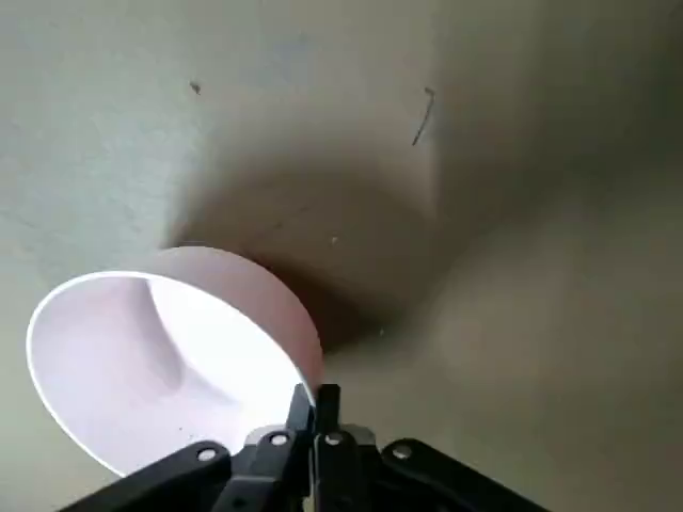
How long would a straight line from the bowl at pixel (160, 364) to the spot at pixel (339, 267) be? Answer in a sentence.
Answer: The straight-line distance between the bowl at pixel (160, 364) and the spot at pixel (339, 267) is 102 millimetres.
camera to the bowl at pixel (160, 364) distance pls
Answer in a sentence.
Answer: The distance from the camera to the bowl at pixel (160, 364) is 202 millimetres.
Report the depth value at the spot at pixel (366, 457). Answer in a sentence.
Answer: The spot at pixel (366, 457) is at a depth of 107 millimetres.
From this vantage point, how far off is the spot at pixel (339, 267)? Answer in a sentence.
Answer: The range from the camera to the spot at pixel (339, 267) is 187 millimetres.
